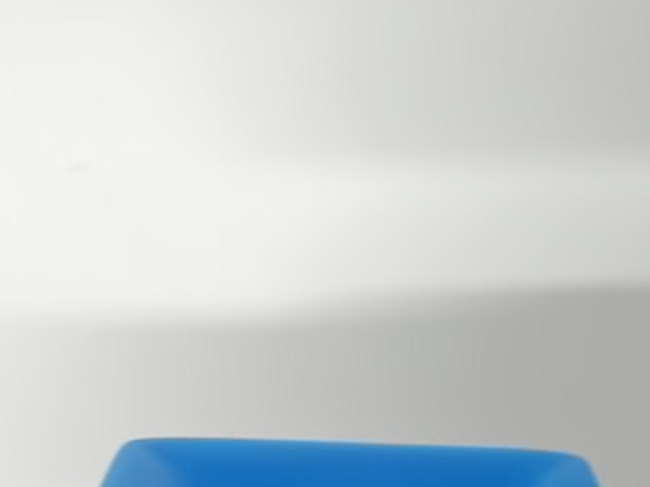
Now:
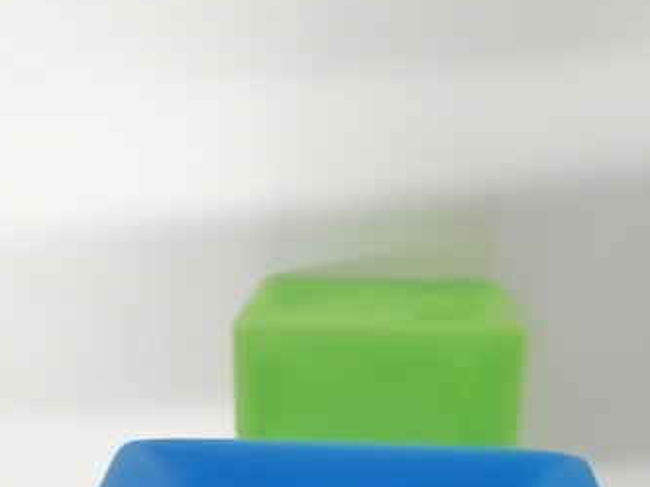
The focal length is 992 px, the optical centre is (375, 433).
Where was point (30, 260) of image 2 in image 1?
out of view
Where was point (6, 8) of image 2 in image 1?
out of view
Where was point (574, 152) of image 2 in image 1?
out of view
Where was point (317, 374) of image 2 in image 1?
out of view
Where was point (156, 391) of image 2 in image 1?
out of view
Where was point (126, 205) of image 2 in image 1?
out of view
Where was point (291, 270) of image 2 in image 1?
out of view
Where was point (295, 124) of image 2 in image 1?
out of view
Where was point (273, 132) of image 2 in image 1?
out of view
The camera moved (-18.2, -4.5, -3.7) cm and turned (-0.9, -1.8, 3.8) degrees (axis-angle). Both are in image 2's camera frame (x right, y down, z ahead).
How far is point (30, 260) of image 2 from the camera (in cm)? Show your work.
Same point in image 1: out of view, so can't triangulate
Estimated depth ≈ 23.1 cm
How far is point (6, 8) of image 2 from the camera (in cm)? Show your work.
Same point in image 1: out of view, so can't triangulate
Estimated depth ≈ 21.6 cm
